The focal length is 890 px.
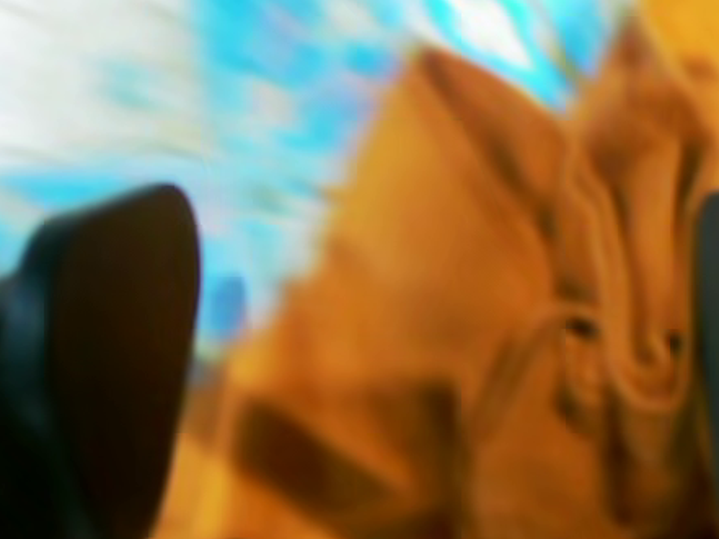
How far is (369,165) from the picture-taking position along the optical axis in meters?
0.16

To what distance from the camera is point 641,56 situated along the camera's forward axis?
176 mm

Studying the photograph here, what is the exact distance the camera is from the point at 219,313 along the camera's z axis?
0.509 feet

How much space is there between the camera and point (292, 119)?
16.5cm

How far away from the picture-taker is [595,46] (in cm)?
17.6

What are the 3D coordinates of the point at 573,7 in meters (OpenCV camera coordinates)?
(0.043, -0.053, 0.176)

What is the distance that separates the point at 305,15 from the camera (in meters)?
0.17

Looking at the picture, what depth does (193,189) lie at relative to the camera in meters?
0.16

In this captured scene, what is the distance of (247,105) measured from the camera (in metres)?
0.16

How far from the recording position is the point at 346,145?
16.6 cm
